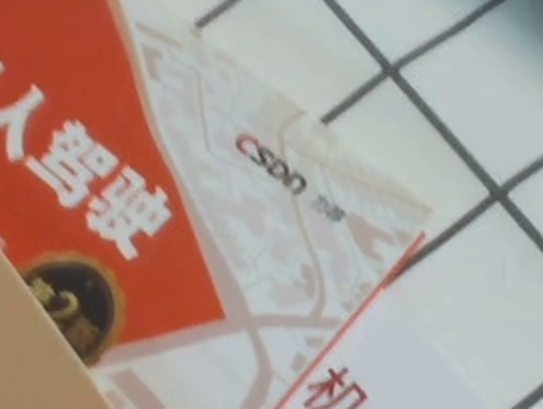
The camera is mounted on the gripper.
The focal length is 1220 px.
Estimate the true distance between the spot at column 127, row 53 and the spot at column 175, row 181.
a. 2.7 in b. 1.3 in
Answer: b
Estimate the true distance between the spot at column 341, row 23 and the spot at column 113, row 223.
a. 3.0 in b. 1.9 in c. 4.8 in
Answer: a
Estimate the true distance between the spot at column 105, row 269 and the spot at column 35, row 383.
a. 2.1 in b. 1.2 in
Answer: b
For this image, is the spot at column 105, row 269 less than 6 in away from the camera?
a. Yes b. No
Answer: b
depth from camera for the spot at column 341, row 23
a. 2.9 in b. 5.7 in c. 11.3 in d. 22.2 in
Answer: c
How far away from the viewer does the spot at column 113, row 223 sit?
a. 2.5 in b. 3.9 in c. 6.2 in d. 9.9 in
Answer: d
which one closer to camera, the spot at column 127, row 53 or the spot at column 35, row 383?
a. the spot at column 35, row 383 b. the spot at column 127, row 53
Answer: a
